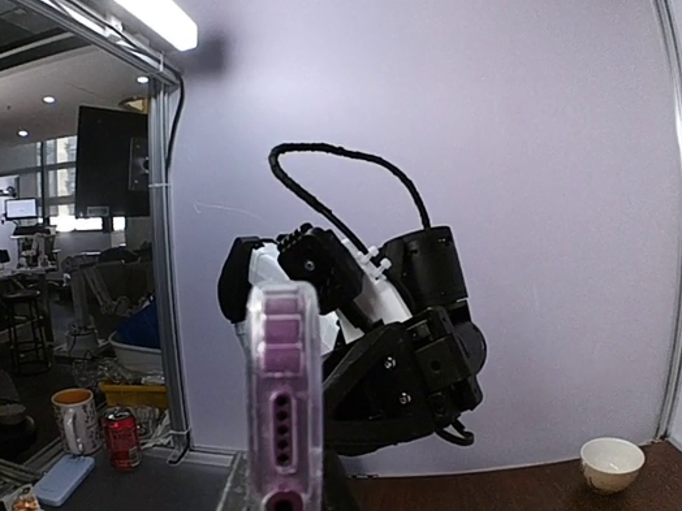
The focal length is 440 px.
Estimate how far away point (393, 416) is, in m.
0.215
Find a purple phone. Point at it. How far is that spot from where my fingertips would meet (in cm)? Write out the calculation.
Where the fingertips would meet: pixel (293, 473), depth ≈ 9.2 cm
Purple phone: pixel (284, 317), depth ≈ 6.5 cm
Forward = object depth - fingertip depth = 6.5 - 9.2 = -2.7 cm
Right of the fingertips ≈ -0.2 cm
Down from the fingertips ≈ -4.3 cm
Straight-line distance = √(forward² + right² + down²) = √((-2.7)² + (-0.2)² + (-4.3)²) = 5.1 cm
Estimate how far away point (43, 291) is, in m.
3.489
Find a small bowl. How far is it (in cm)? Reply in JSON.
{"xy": [611, 460], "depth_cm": 54.3}
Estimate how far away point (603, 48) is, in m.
0.624
